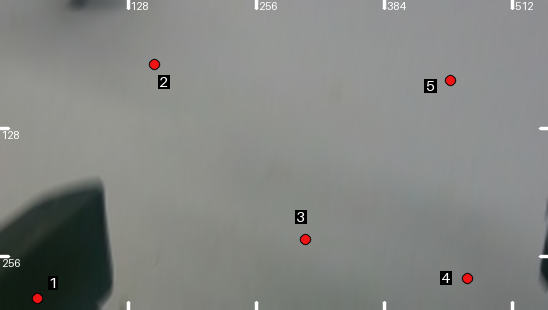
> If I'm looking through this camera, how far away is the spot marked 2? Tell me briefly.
Depth: 21.2cm.
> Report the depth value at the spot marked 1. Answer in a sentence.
It's roughly 7.0cm from the lens.
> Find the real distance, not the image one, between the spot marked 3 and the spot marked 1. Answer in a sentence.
That's roughly 9.4cm.
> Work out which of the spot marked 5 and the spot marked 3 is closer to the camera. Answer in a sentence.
The spot marked 3 is the nearer one.
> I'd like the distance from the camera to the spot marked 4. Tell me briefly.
About 13.6cm from the camera.
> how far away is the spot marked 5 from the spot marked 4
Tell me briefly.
roughly 8.6cm
